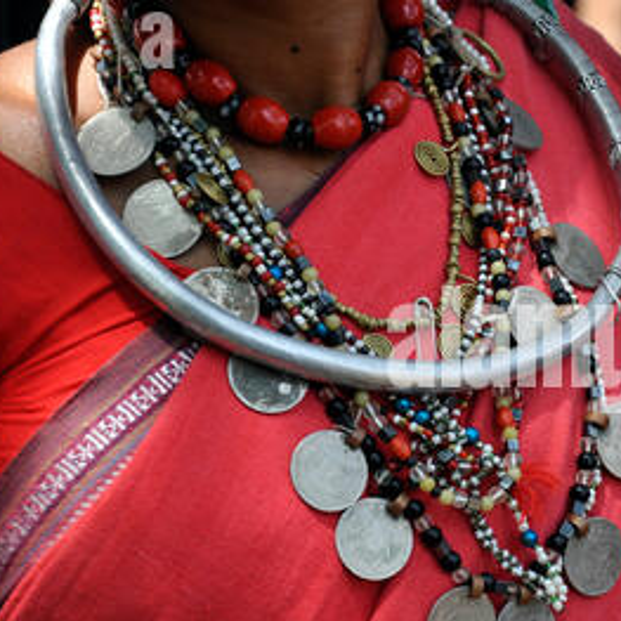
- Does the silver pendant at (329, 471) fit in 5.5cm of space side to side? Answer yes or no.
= Yes.
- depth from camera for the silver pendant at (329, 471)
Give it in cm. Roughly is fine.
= 55
